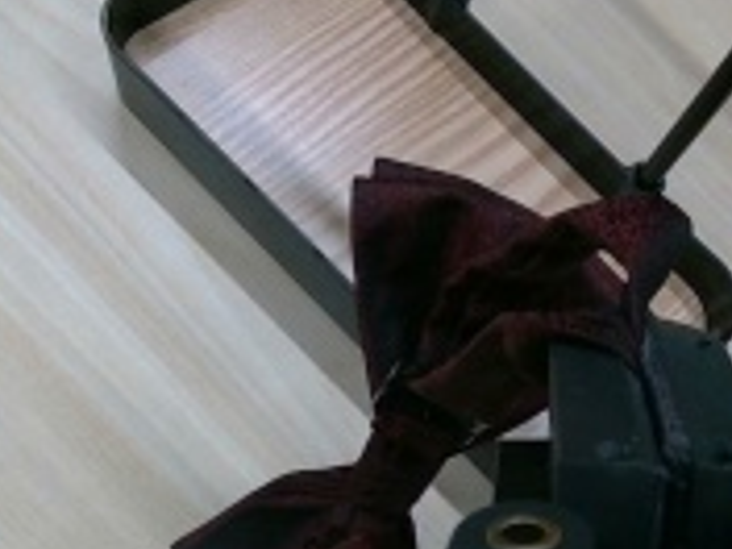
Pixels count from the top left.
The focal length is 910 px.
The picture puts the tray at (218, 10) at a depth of 0.313m.
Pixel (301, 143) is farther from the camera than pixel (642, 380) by 0.205m.
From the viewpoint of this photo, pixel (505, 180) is 0.302m away.
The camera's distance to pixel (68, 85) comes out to 0.305m.
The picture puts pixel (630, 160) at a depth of 0.326m.
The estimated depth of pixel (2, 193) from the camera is 0.288m.
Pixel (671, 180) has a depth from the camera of 0.325m.
